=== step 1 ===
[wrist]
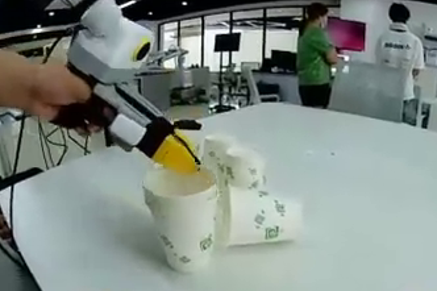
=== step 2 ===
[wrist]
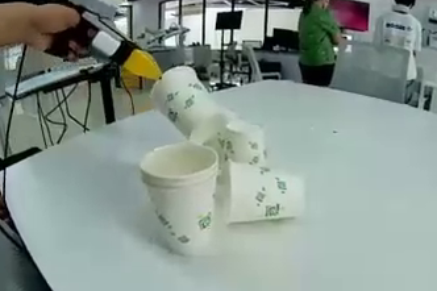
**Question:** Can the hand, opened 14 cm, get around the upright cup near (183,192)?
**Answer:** Yes.

